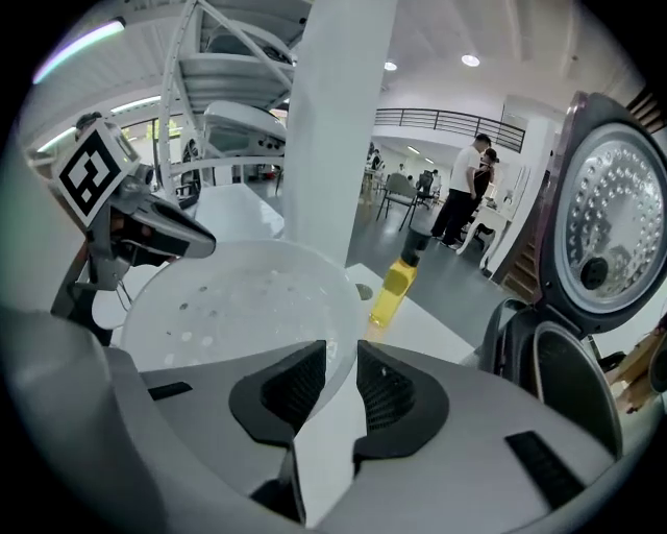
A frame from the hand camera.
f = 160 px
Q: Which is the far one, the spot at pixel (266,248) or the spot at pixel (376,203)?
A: The spot at pixel (376,203)
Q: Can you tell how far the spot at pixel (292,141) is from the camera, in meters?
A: 0.46m
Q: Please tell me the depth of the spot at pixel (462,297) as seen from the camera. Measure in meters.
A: 1.28m
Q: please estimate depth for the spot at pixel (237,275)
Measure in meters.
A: 0.17m
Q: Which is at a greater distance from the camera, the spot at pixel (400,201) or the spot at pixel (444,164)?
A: The spot at pixel (444,164)
